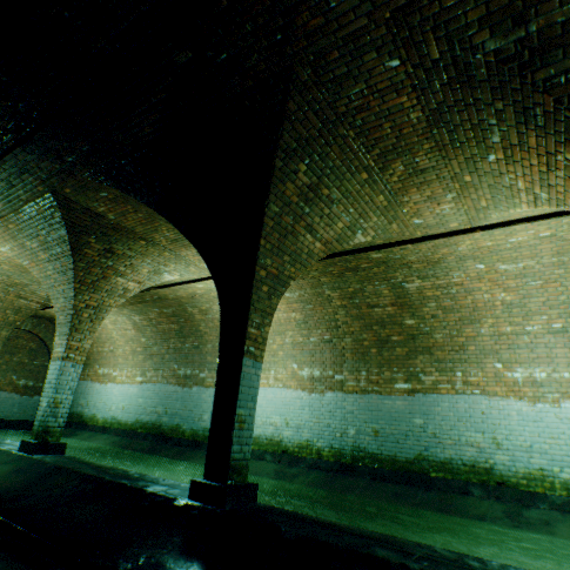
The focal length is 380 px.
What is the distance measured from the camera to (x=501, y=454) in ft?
23.9

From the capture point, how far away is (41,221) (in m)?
7.33

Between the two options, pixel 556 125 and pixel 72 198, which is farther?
pixel 72 198

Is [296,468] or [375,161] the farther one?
[296,468]

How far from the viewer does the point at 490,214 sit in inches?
226

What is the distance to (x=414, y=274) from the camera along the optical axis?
804 centimetres

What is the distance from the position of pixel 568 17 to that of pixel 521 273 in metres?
5.20

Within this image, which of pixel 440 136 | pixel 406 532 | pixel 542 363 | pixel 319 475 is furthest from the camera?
pixel 319 475

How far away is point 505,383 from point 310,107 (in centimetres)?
670

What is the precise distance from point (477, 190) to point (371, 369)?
525 cm

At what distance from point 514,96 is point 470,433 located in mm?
6598

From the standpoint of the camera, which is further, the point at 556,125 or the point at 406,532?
the point at 406,532

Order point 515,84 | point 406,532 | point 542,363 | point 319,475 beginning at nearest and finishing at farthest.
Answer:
point 515,84 → point 406,532 → point 542,363 → point 319,475

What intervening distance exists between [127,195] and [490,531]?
313 inches

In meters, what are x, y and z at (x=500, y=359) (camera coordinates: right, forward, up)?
(4.45, 7.73, -1.52)

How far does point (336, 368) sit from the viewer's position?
9.78m

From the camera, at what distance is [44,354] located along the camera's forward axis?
55.7 ft

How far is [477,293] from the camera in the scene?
7.73 m

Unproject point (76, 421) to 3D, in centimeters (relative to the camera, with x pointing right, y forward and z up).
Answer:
(-863, 1578, -567)

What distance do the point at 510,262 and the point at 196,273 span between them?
22.5 ft

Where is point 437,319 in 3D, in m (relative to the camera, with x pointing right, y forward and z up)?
(3.42, 8.36, -0.76)

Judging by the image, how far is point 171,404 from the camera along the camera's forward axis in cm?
1291

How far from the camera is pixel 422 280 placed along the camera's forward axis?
808cm
